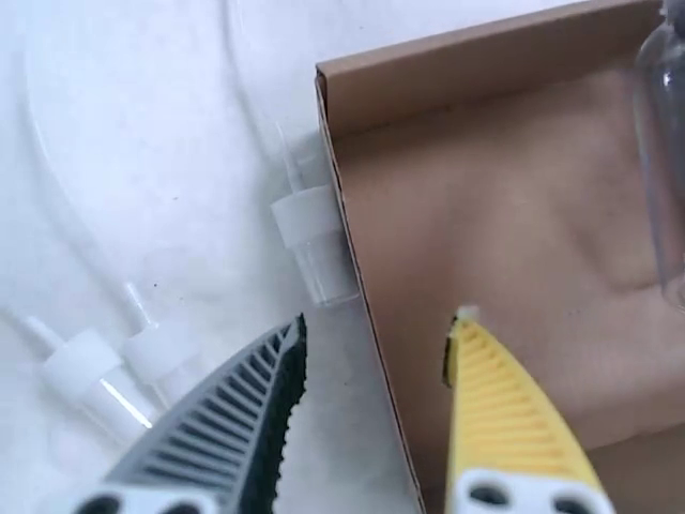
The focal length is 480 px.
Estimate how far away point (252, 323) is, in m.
0.186
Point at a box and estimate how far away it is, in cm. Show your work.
Position in the image: (484, 145)
Edge pixels: (360, 278), (651, 255)
Size in pixels = √((651 - 360)² + (278 - 255)²) = 292 px
Actual size ≈ 11.7 cm
Depth = focal length × actual size / size in pixels = 480 × 11.7 / 292 = 19.2 cm
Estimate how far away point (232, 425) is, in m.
0.093
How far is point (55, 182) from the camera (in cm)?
18.6
